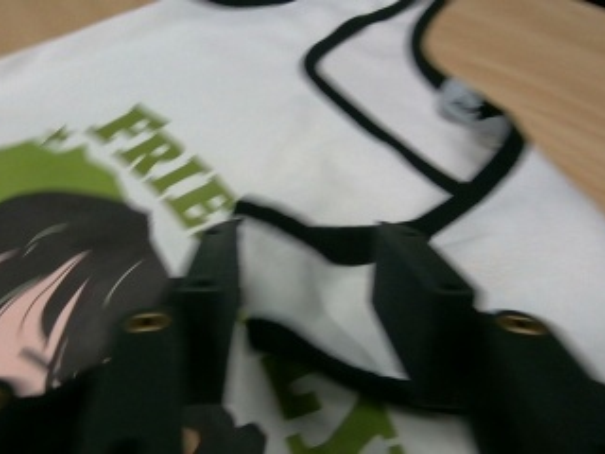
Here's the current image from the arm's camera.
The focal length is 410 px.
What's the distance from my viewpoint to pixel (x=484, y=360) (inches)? approx. 2.6 inches
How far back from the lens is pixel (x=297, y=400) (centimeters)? approx. 11.1 centimeters
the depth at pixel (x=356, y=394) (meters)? approx. 0.114 meters
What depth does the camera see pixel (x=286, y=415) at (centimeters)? approx. 10.9 centimeters
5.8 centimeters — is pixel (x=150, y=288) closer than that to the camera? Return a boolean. false
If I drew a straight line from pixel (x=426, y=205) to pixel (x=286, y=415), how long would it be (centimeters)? approx. 9.2 centimeters
